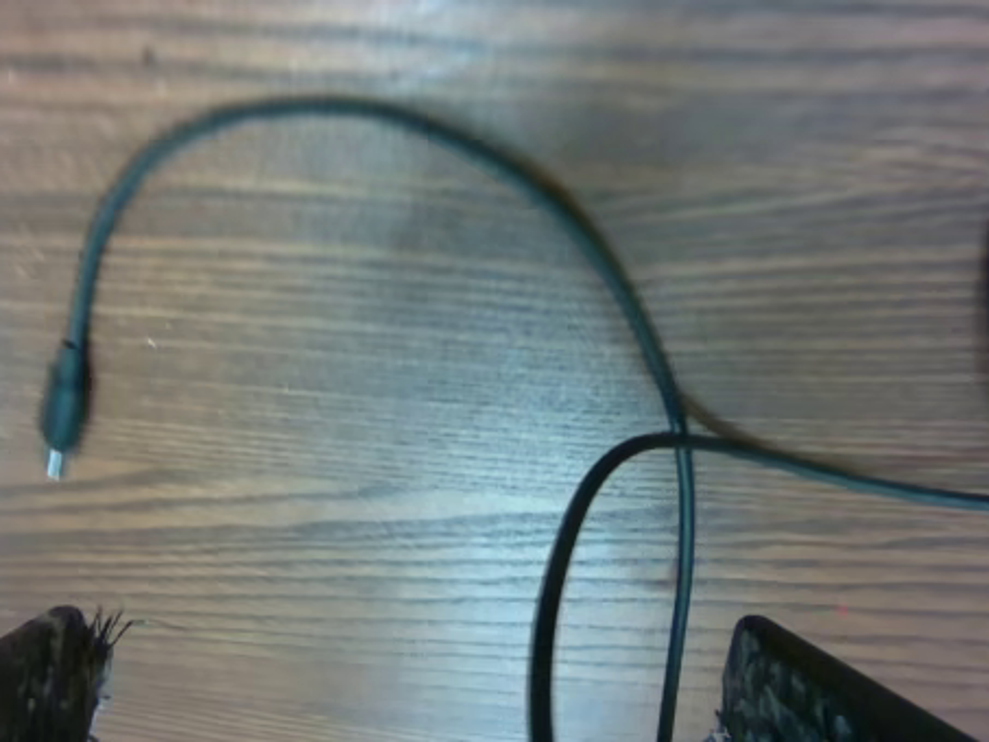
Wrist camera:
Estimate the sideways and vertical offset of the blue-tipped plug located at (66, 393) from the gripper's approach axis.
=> left by 11.2cm; down by 2.2cm
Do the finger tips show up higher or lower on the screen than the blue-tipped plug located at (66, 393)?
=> lower
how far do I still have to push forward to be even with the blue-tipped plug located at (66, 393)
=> 12.8cm
